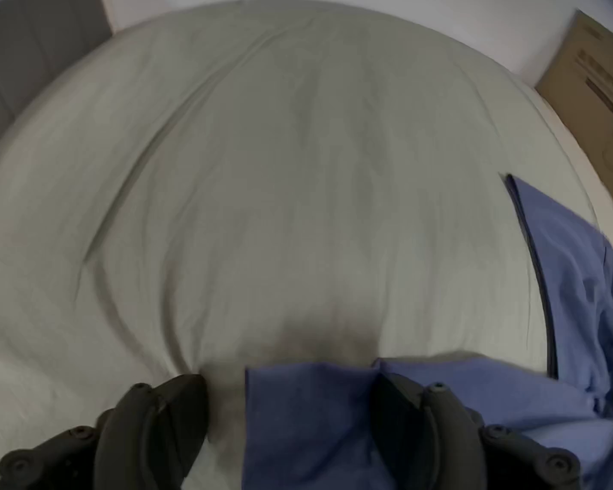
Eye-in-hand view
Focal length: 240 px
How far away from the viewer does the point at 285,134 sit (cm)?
That's 13 centimetres.
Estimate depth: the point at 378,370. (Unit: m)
It's about 0.08 metres away.
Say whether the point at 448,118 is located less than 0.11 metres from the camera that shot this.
No.
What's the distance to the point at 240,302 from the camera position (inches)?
It's about 3 inches away.
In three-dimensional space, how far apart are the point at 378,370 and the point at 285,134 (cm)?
12 centimetres
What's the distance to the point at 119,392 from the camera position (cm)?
About 7 centimetres.
